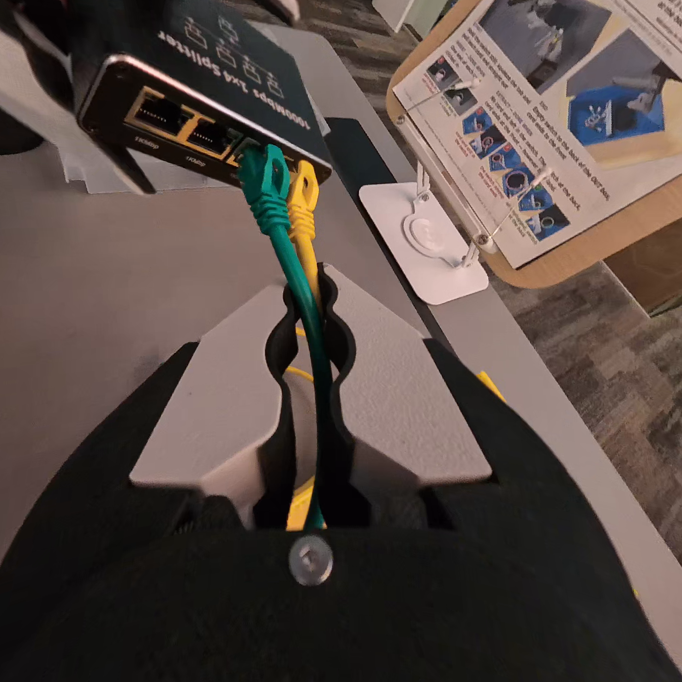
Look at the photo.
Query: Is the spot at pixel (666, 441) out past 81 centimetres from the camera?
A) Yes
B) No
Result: A
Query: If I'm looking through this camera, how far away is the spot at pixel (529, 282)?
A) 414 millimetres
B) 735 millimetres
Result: A
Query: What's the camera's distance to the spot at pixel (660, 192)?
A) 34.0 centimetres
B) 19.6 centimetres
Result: A
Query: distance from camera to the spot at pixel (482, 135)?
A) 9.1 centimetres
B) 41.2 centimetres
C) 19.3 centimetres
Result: B
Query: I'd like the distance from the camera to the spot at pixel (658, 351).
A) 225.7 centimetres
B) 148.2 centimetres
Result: A
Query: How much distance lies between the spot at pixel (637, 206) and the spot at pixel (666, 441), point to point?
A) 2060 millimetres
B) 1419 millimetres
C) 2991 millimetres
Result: A
